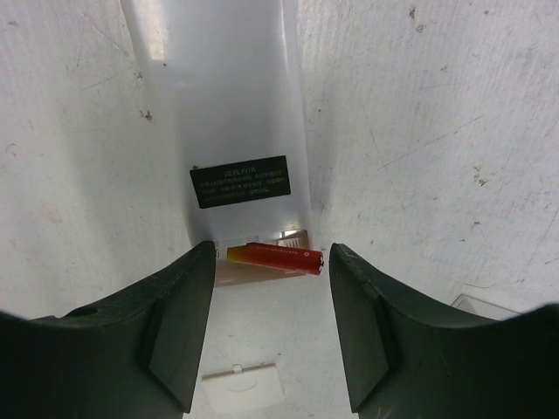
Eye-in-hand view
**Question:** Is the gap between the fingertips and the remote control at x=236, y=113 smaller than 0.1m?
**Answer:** Yes.

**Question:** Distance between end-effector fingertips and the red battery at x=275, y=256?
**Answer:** About 0.005m.

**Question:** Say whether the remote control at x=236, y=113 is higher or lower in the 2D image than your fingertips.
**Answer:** Higher.

